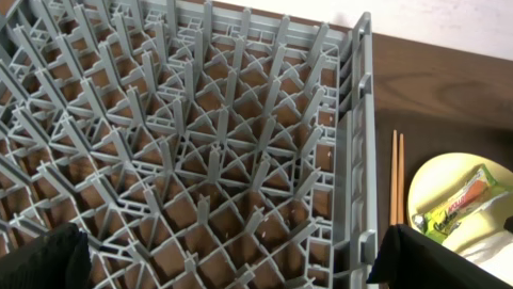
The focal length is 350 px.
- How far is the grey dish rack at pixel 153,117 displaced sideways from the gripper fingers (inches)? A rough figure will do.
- My estimate is 4 inches left.
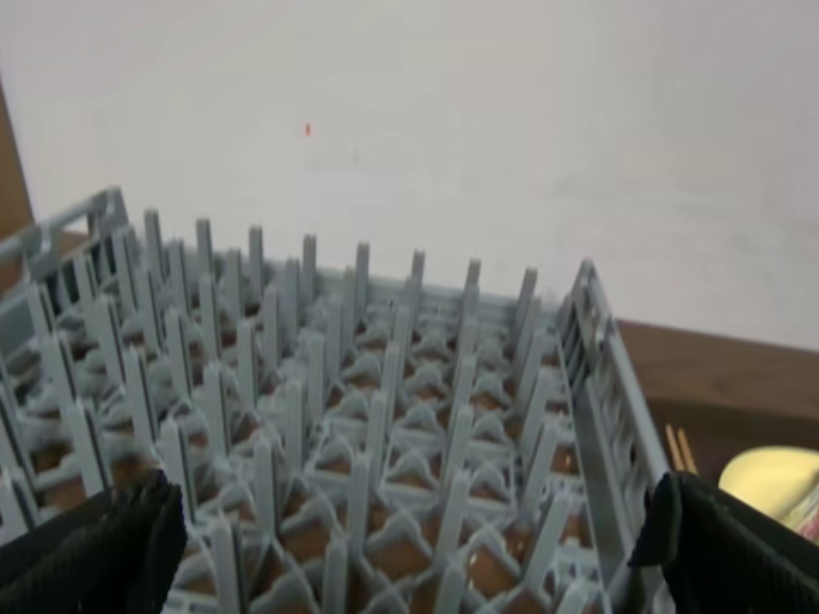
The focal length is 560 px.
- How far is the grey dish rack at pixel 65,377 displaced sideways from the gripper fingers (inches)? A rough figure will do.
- My estimate is 9 inches left.
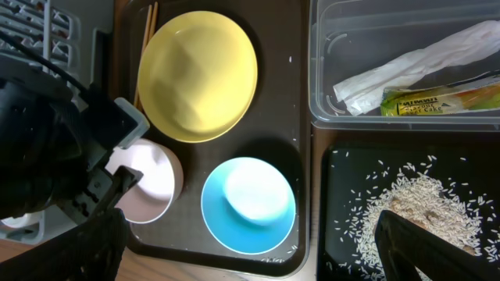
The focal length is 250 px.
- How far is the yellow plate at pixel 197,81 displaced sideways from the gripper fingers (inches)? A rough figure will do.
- My estimate is 3 inches left.
